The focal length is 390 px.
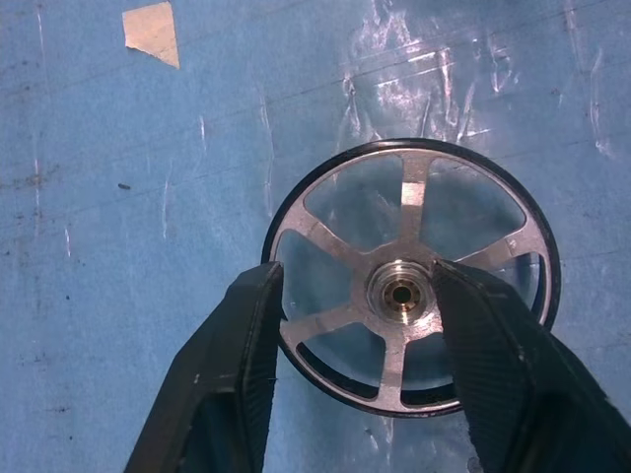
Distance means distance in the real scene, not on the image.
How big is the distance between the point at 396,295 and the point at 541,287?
0.046 meters

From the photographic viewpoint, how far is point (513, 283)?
0.124 m

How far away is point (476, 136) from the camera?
0.414 ft

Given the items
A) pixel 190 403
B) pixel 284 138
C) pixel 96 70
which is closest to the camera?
pixel 190 403

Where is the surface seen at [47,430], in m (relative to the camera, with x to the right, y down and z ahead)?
(-0.129, 0.092, 0.183)

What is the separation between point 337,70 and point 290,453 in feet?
0.476

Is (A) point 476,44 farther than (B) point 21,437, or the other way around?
(B) point 21,437

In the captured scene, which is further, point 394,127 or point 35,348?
point 35,348

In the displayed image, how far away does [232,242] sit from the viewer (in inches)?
5.96

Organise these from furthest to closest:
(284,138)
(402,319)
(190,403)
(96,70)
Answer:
(96,70)
(284,138)
(402,319)
(190,403)

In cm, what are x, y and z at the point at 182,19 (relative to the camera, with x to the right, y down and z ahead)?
(-5.5, -9.0, 15.5)

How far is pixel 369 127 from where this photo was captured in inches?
5.35

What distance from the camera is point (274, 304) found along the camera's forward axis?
0.086 meters

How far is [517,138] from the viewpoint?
0.123 meters

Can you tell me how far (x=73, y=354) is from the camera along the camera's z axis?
0.578 ft

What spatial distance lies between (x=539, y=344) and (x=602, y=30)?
0.109 meters

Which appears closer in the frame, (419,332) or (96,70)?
(419,332)

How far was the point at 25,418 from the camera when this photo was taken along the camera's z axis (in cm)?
18.6

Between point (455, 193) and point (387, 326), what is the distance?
0.164ft

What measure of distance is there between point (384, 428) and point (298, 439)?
3.4 centimetres

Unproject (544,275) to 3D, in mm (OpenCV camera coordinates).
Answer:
(68, 11, 114)

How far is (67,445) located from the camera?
180 mm

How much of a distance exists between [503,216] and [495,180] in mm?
22
